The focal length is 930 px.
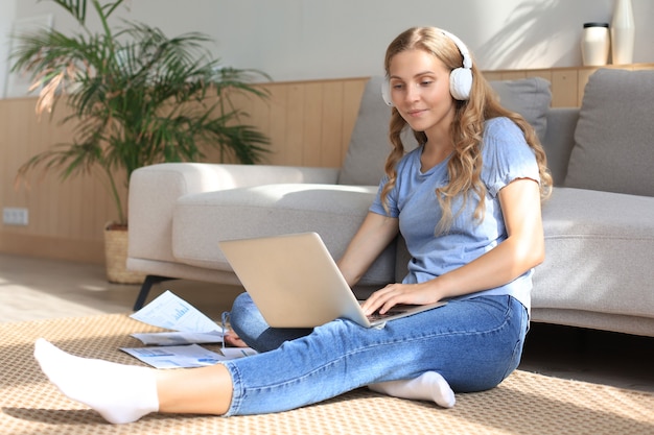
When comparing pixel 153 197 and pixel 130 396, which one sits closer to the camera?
pixel 130 396

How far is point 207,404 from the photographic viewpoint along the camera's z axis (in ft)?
4.98

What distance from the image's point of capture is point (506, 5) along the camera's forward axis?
11.0 feet

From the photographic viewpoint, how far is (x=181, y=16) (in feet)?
14.4

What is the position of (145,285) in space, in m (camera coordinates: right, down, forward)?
(-0.59, 0.22, 3.01)

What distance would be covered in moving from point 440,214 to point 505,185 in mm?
151

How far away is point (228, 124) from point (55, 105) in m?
1.26

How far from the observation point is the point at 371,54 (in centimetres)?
371

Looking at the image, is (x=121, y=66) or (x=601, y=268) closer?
(x=601, y=268)

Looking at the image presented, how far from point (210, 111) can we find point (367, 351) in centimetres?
243

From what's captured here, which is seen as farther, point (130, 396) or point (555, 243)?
point (555, 243)

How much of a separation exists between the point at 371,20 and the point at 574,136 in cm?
119

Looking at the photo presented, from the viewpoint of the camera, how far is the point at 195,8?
4340 millimetres

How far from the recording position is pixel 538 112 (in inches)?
111

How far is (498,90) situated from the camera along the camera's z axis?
286 cm

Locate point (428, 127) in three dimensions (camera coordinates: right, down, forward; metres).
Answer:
(0.21, -0.19, 1.96)

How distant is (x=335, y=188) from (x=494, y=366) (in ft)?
3.35

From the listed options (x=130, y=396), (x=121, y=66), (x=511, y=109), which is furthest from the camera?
(x=121, y=66)

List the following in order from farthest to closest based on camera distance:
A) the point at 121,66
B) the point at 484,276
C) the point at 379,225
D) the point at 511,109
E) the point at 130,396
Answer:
the point at 121,66 > the point at 511,109 > the point at 379,225 > the point at 484,276 > the point at 130,396

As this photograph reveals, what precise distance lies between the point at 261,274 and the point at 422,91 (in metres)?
0.51

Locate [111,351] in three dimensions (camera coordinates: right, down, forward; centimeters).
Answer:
(-54, 33, 230)

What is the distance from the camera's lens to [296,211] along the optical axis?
2.51m

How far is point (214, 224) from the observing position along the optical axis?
2658 mm
